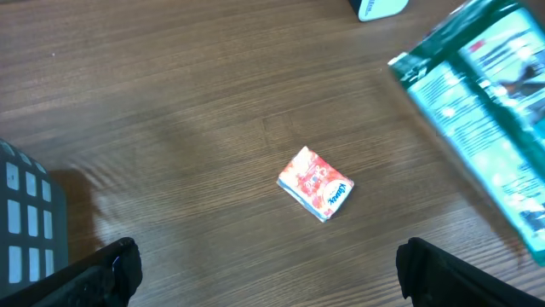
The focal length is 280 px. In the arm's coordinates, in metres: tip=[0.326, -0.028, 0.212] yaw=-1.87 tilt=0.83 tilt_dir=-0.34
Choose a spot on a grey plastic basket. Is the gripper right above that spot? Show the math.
Grey plastic basket: pixel (32, 199)
Where the gripper would land: (262, 258)
Gap right in the picture ≈ -0.214 m
Gap up in the picture ≈ 0.046 m
Picture right, in the arm's axes = (cos(yaw), sin(yaw)) = (cos(-1.87), sin(-1.87)) = (-0.295, -0.956)
Picture up, in the arm's axes = (-sin(yaw), cos(yaw)) = (0.956, -0.295)
Move = gap right × picture right + gap up × picture up = -0.214 × (-0.295, -0.956) + 0.046 × (0.956, -0.295) = (0.107, 0.191) m
New position = tip + move = (0.326, -0.028) + (0.107, 0.191) = (0.433, 0.163) m
Distance to move = √(0.107² + 0.191²) = 0.219 m
Lined up (within 0.02 m)? 0.219 ≥ 0.02, so no
